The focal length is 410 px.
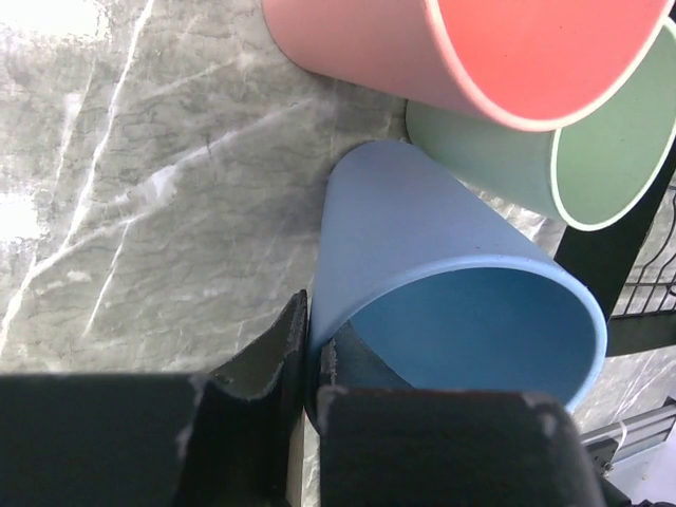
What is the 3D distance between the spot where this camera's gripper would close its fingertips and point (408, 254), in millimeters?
56

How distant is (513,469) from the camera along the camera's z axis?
1.17 inches

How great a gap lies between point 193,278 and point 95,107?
0.087 metres

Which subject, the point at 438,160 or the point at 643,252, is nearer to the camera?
the point at 438,160

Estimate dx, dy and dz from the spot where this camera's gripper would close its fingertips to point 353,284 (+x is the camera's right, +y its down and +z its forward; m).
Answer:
(0.010, -0.011, -0.046)

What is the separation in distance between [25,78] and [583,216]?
8.82 inches

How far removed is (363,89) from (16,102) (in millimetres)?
150

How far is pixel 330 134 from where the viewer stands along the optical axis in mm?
215

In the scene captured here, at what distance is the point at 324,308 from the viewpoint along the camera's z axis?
0.351 feet

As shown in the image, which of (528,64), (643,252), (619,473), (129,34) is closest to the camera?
(528,64)

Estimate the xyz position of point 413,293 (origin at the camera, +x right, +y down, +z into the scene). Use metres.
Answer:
(0.035, 0.017, 0.189)

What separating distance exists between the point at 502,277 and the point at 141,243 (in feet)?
0.520

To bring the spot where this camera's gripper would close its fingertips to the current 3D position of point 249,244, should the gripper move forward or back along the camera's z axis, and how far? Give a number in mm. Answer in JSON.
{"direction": "forward", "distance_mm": 67}

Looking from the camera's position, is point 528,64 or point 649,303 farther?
point 649,303

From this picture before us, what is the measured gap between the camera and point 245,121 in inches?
7.61

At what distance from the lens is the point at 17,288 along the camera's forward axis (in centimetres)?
17.5

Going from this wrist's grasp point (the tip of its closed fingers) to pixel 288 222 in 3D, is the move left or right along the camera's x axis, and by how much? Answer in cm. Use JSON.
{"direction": "left", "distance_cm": 2.0}

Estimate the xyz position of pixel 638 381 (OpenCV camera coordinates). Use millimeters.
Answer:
(396, 165, 536)

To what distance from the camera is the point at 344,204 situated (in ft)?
0.526

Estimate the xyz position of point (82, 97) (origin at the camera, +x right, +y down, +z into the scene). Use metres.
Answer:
(-0.100, -0.063, 0.162)

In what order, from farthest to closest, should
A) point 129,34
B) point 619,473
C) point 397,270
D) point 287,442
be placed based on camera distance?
1. point 619,473
2. point 129,34
3. point 397,270
4. point 287,442

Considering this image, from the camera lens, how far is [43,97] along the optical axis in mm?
156

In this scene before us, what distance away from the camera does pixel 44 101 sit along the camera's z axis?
0.514 feet

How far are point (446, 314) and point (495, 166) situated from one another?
0.065 m

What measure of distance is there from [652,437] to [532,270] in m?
0.757

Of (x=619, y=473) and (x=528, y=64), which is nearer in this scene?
(x=528, y=64)

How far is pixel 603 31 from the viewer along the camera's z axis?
113 millimetres
